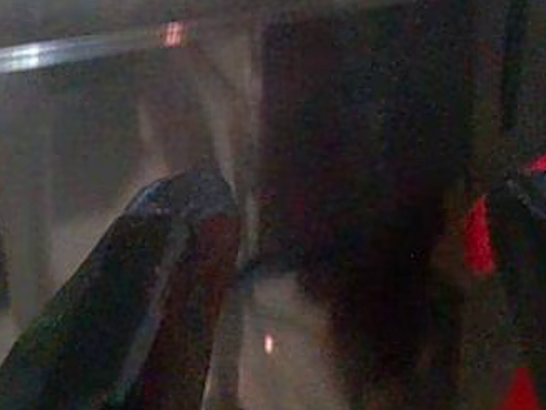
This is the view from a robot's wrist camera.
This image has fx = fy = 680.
Operator: camera-to-spot at 262,17 minus camera-to-spot at 125,255?
Robot: 0.216 m
Operator: need distance the spot at 498,202 to the spot at 125,255
Robot: 0.053 m
Operator: Which has more distance from the camera: the spot at 160,357 or the spot at 75,175?
Robot: the spot at 75,175
Operator: How far apart, point to point, are the spot at 117,375 and the spot at 262,17?
Robot: 0.249 m
